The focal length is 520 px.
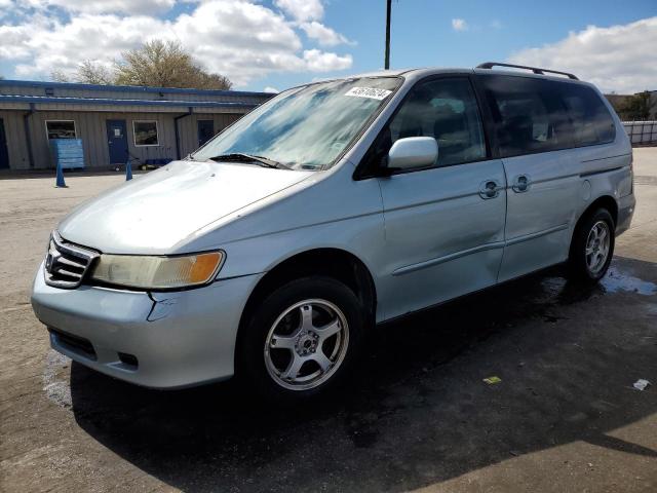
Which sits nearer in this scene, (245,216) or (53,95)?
(245,216)

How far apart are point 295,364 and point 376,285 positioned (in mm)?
630

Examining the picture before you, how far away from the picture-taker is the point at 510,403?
2.79 metres

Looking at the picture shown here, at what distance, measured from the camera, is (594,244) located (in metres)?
4.68

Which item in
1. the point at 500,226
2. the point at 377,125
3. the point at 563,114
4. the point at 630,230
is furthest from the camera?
the point at 630,230

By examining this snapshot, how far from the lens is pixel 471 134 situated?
137 inches

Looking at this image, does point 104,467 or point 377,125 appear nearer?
point 104,467

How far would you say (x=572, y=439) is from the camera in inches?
96.7

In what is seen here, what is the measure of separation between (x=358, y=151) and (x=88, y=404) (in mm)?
2009

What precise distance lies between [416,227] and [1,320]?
329cm

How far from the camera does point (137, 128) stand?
25.4m

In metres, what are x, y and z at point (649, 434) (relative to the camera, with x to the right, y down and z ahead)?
(1.54, 0.90, 2.48)

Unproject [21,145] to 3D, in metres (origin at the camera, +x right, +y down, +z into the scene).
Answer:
(-13.19, -4.34, 22.22)

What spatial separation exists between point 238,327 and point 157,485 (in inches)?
28.8

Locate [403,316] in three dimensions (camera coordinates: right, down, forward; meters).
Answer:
(0.45, 0.42, 3.12)

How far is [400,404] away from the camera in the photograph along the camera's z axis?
9.14 feet

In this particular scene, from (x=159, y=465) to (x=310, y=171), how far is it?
1.60m

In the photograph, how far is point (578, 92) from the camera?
14.8 ft

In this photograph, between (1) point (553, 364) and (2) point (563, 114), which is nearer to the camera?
(1) point (553, 364)

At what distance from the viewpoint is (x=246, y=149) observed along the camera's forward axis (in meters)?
3.35

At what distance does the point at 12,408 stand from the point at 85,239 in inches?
40.9

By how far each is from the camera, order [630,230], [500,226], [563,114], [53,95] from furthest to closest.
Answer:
[53,95] > [630,230] > [563,114] > [500,226]

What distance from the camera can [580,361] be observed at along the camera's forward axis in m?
3.30
